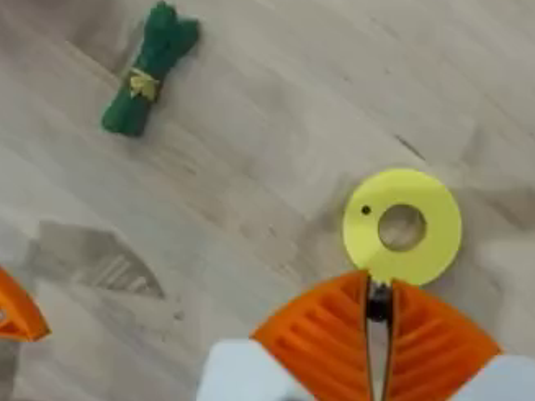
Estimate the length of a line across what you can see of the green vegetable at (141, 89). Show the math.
Real size ≈ 9.4 cm
Edges: (120, 133), (179, 15)
Apparent size = √((179 - 120)² + (133 - 15)²) = 132 px
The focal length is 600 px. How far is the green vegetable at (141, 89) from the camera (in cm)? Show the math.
Distance from the camera = focal length · real size / apparent size = 600 · 9.4 / 132 = 42.7 cm
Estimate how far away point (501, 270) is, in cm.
46.3
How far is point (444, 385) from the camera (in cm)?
14.9
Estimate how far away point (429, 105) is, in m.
0.454
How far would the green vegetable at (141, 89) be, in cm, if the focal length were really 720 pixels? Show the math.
Distance from the camera = focal length · real size / apparent size = 720 · 9.4 / 132 = 51.3 cm
